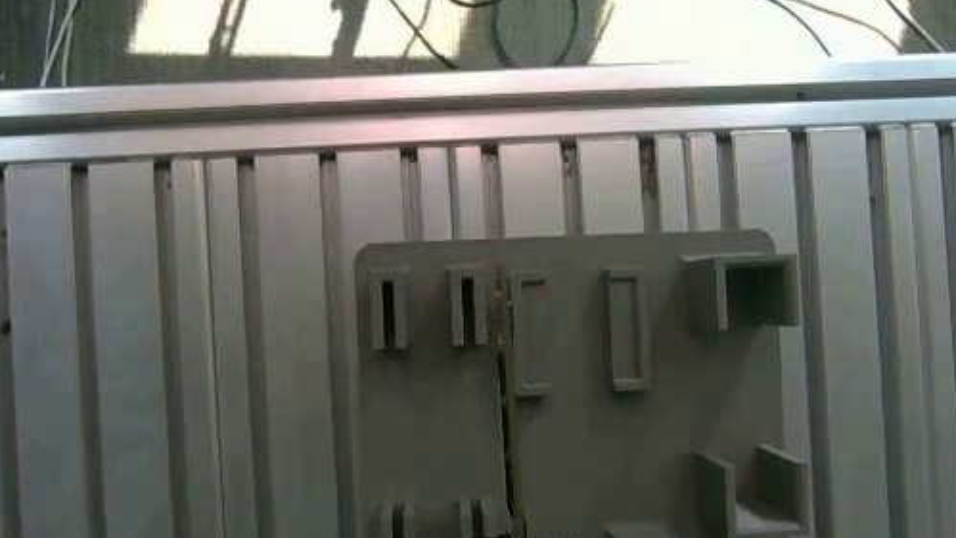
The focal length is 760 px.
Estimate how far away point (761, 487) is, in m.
0.363
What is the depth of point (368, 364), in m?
0.362
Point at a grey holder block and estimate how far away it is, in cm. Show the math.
Location: (763, 508)
Edge pixels: (697, 499), (808, 489)
Span in pixels = sqrt((808 - 697)**2 + (499 - 489)**2) = 111 px
Actual span ~ 5.0 cm
Distance from the camera = focal length * actual span / span in pixels = 760 * 5.0 / 111 = 34.2 cm
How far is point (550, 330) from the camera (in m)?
0.364
